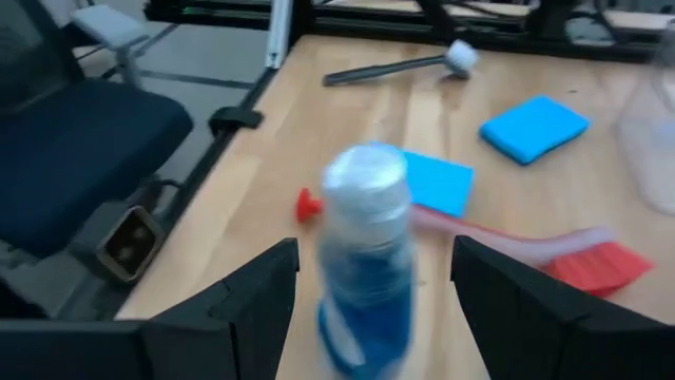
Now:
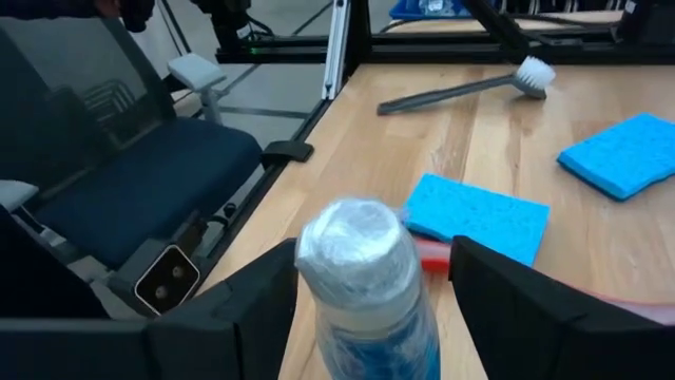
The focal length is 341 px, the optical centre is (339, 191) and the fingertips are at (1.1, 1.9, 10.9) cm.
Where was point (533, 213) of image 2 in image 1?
[461, 175]
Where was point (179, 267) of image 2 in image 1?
[142, 229]
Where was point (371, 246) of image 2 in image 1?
[387, 176]
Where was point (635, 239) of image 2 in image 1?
[536, 194]
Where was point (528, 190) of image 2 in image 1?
[457, 156]
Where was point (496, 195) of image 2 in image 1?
[431, 160]
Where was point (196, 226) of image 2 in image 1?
[151, 190]
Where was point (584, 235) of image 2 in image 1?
[500, 192]
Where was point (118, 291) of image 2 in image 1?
[79, 254]
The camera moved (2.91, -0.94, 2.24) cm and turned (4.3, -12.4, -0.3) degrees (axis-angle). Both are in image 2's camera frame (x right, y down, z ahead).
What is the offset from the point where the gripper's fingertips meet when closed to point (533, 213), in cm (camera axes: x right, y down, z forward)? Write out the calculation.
Match in image 1: (461, 175)
Lens distortion: small
Corrected for the turn = (461, 175) rotated by (-4.3, 12.4, 0.3) degrees = (553, 201)
Parallax in x = 553 - 533 = 20 px
Pixels from centre = 553 - 339 = 214 px
Depth = (focal length · move right - pixels from centre · move ahead) / parallax = (341 · 2.91 - 214 · 2.24) / 20 = (992.31 - 479.36) / 20 = 512.95 / 20 = 25.6 cm
Right of the camera = (x - centre x) · depth / focal length = (533 - 339) · 25.6 / 341 = 14.6 cm
Down from the camera = (y - centre y) · depth / focal length = (213 - 191) · 25.6 / 341 = 1.7 cm
Offset = (right, down, depth) - fingertips = (14.6, 1.7, 25.6) - (1.1, 1.9, 10.9) = (13.5, -0.2, 14.7) cm
Would closing now pinch that exact spot? no
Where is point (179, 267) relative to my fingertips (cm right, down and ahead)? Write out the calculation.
Match in image 1: (142, 229)
Lens distortion: small
Corrected for the turn = (142, 229) rotated by (-4.3, 12.4, 0.3) degrees = (229, 250)
Parallax in x = 229 - 179 = 50 px
Pixels from centre = 229 - 339 = -110 px
Depth = (focal length · move right - pixels from centre · move ahead) / parallax = (341 · 2.91 - (-110) · 2.24) / 50 = (992.31 - (-246.4)) / 50 = 1238.71 / 50 = 24.8 cm
Right of the camera = (x - centre x) · depth / focal length = (179 - 339) · 24.8 / 341 = -11.6 cm
Down from the camera = (y - centre y) · depth / focal length = (267 - 191) · 24.8 / 341 = 5.5 cm
Offset = (right, down, depth) - fingertips = (-11.6, 5.5, 24.8) - (1.1, 1.9, 10.9) = (-12.7, 3.6, 13.9) cm
Would closing now pinch that exact spot? no
